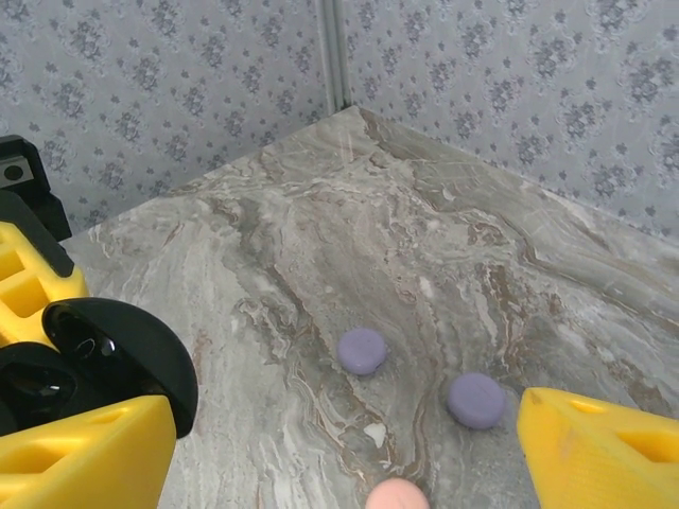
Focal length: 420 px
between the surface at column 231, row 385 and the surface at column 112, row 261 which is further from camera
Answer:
The surface at column 112, row 261 is the farther one.
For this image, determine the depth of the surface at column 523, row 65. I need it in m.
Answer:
0.543 meters from the camera.
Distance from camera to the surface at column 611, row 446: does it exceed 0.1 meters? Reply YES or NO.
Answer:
NO.
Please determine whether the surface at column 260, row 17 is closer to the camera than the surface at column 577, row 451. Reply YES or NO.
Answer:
NO.
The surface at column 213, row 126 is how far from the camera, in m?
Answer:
It's 0.742 meters away.
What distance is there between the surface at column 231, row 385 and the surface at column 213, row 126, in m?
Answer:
Best guess: 0.501 meters.
